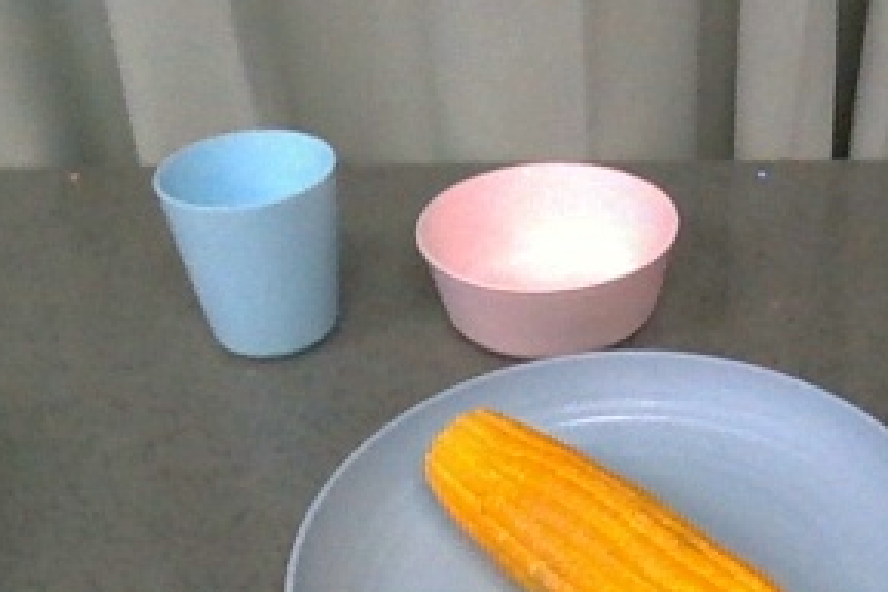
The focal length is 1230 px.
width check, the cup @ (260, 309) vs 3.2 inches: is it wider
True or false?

false

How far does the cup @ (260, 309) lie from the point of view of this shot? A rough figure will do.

around 21 inches

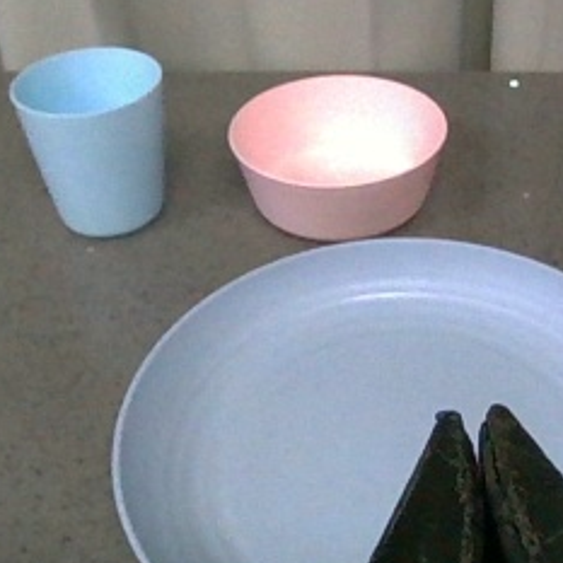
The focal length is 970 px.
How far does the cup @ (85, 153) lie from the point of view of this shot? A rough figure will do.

around 19 inches

